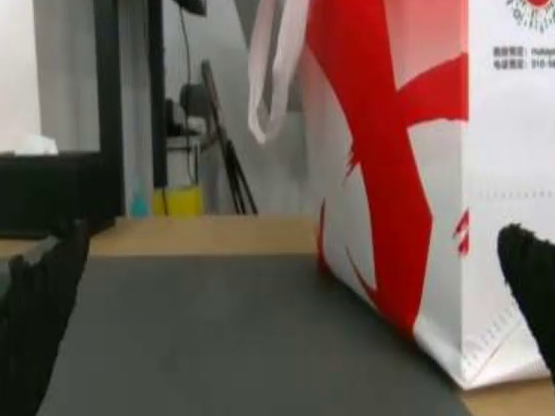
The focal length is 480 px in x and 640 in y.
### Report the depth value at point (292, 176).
Point (292, 176) sits about 3057 mm away.

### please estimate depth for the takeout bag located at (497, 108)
About 302 mm.

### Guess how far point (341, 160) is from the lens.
I'd estimate 382 mm.

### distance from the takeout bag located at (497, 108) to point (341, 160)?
Approximately 117 mm.

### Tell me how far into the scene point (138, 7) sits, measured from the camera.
About 1294 mm.

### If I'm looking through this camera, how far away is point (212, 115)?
Looks like 2475 mm.

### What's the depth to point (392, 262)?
That's 345 mm.

